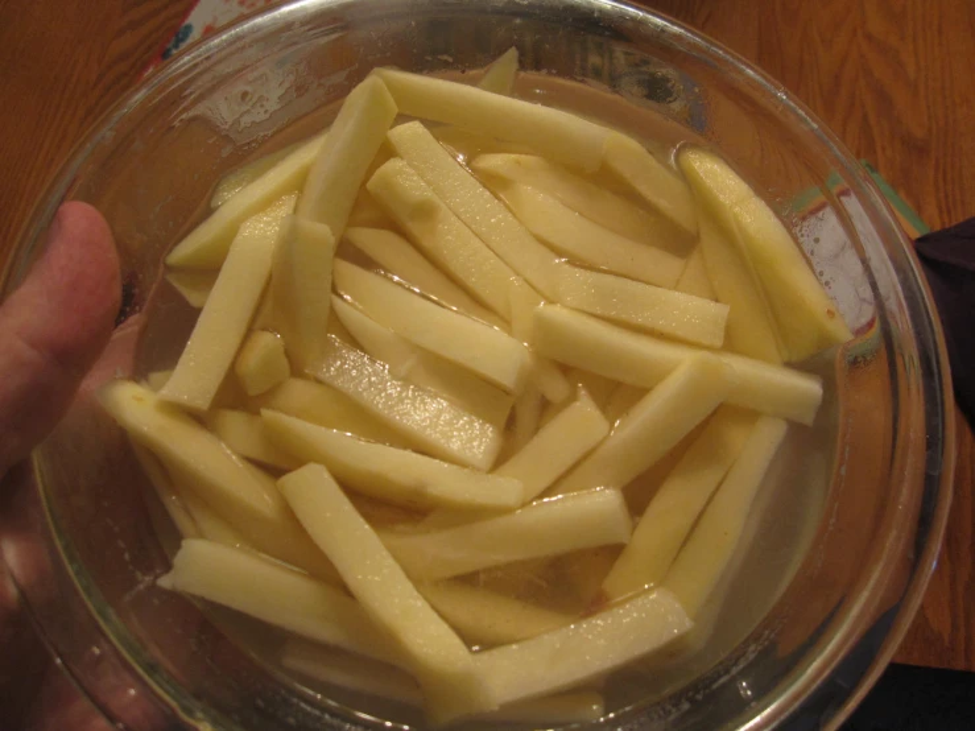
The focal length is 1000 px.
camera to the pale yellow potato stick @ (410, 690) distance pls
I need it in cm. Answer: 24.7 cm
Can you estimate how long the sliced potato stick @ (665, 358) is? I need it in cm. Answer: 7.3 cm
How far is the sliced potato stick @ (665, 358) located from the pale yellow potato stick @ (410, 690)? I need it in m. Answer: 0.104 m
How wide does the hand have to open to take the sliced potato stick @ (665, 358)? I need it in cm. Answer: 1.2 cm
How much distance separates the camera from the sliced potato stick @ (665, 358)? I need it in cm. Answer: 24.7 cm
